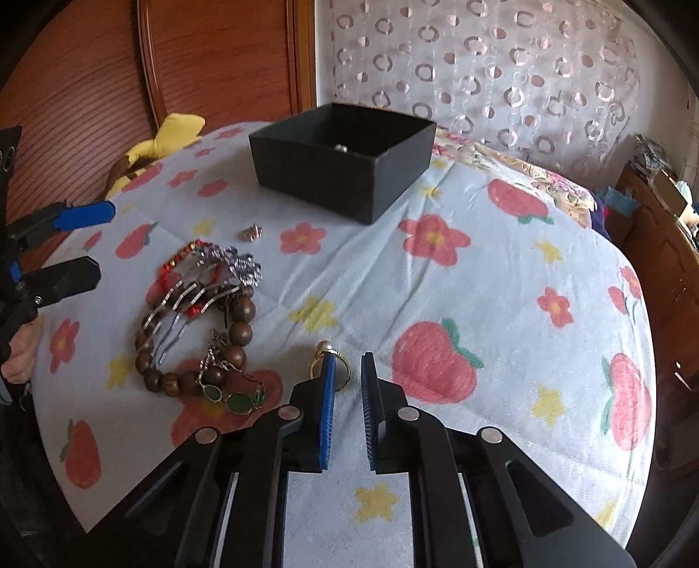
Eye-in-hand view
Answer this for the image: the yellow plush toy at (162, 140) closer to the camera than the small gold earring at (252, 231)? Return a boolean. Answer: False
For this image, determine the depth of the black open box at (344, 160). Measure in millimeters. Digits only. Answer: 165
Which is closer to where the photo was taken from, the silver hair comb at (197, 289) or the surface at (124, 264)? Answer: silver hair comb at (197, 289)
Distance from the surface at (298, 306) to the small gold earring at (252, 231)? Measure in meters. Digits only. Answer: 0.078
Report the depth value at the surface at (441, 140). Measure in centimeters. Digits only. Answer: 102.5
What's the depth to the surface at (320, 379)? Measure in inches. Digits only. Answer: 3.8
